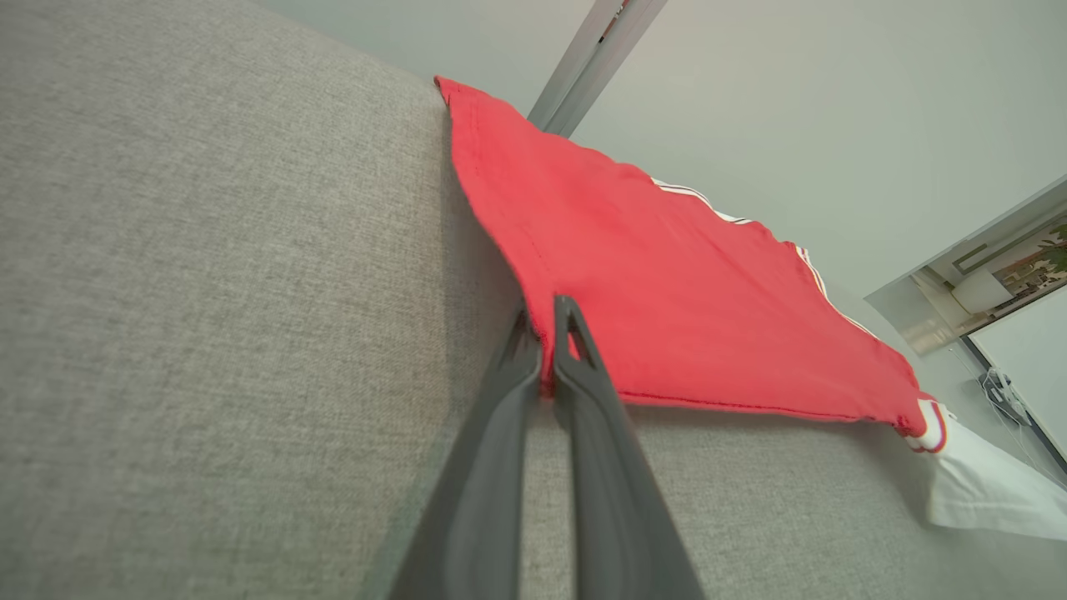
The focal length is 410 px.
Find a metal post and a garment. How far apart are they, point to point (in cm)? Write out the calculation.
Metal post: pixel (591, 59), depth ~ 54.2 cm
Garment: pixel (667, 317), depth ~ 20.0 cm
Difference across the image ~ 32.0 cm
Depth difference = 54.2 - 20.0 = 34.2 cm
Distance = sqrt(difference across the image**2 + depth difference**2) = sqrt(32.0**2 + 34.2**2) = 46.8 cm
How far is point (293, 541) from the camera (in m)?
0.09
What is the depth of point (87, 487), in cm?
7.6
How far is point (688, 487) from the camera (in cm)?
15.5
